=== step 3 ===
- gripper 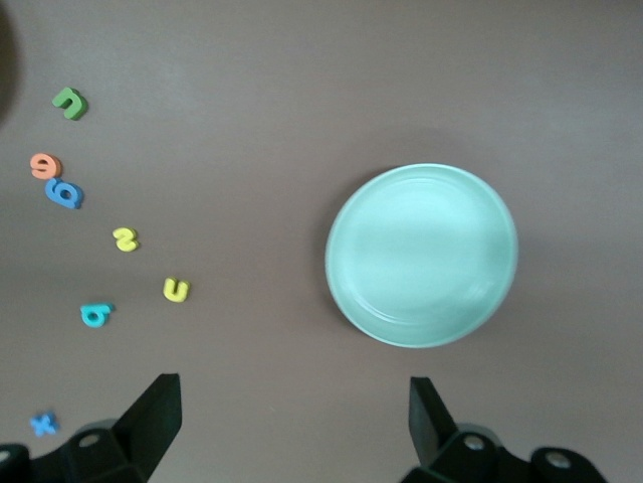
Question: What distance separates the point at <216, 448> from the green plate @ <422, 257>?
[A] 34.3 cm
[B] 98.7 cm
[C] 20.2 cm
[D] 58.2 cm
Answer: A

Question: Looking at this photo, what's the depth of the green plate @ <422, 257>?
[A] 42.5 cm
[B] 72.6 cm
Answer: A

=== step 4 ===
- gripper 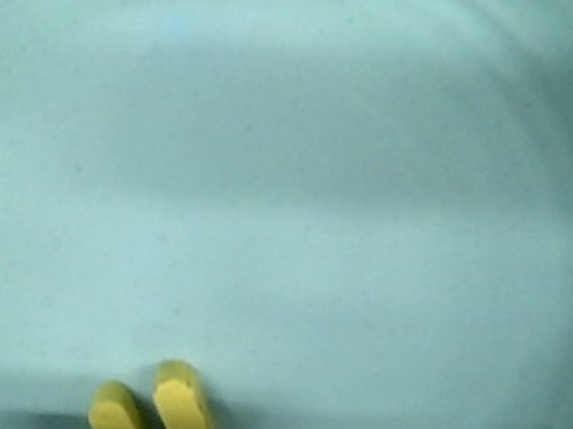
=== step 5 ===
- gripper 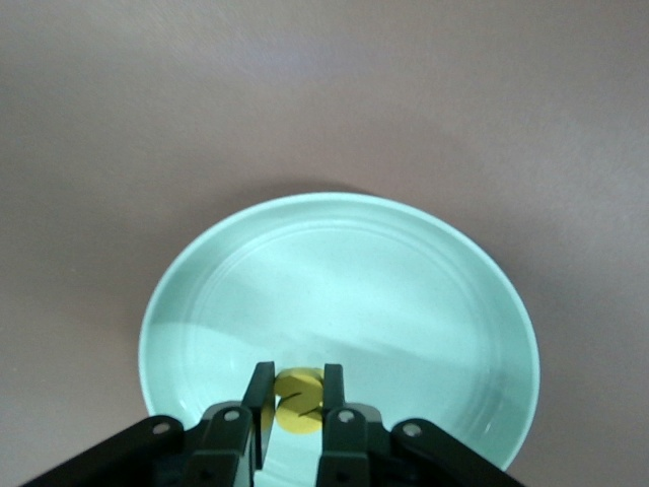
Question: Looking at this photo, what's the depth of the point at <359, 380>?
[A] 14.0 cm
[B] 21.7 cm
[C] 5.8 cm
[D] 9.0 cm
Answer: B

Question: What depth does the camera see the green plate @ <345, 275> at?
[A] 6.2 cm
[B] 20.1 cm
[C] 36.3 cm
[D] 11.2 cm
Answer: B

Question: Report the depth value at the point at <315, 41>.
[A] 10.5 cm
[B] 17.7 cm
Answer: B

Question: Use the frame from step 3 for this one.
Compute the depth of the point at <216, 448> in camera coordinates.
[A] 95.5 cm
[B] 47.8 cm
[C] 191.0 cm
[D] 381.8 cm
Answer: B

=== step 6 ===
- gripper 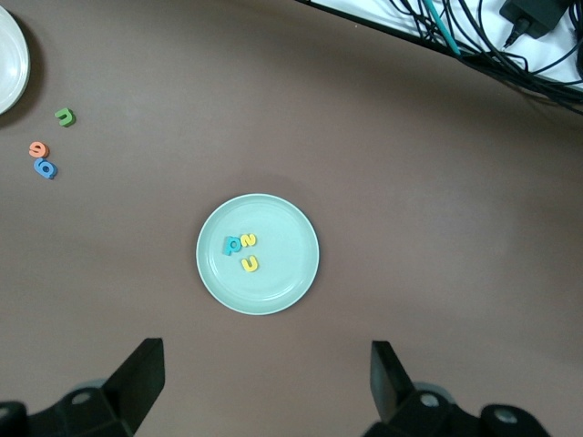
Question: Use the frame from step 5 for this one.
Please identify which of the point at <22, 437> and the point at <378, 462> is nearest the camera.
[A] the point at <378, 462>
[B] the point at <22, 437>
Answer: A

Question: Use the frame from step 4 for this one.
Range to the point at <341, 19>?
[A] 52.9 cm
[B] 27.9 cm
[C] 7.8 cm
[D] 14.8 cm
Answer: D

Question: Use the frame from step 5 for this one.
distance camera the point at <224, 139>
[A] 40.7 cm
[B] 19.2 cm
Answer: B

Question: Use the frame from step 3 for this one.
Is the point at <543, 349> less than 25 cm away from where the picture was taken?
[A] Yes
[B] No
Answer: B

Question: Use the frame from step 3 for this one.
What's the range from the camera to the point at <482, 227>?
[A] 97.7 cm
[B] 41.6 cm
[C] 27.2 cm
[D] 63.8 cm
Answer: B

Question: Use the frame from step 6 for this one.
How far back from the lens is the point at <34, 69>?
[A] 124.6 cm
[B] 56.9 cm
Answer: B

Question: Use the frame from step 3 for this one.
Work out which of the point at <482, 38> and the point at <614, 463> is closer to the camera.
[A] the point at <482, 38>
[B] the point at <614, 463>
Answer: A

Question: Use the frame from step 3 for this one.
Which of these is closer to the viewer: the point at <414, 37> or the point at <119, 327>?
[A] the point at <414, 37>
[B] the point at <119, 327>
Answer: A

